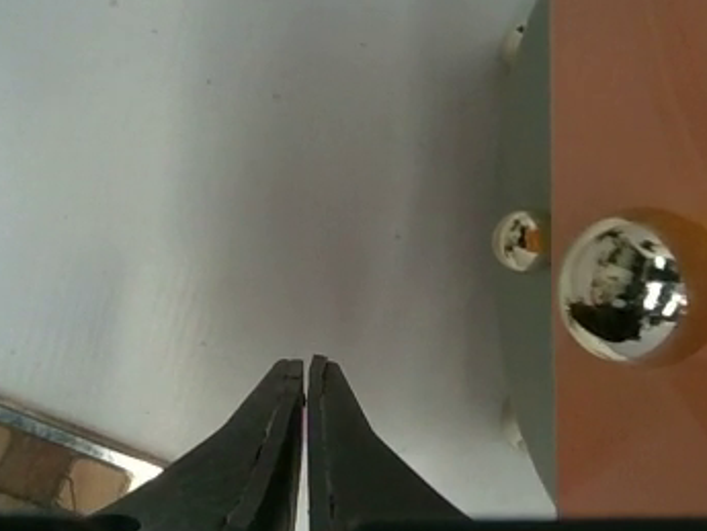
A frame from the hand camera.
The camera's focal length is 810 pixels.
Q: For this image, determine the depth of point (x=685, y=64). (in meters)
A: about 0.120 m
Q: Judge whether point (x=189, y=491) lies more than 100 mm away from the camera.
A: no
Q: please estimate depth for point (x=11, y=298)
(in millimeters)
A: about 274 mm
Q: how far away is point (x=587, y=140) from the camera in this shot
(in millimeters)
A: about 134 mm
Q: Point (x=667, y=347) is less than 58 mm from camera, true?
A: no
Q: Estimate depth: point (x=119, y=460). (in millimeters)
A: about 285 mm
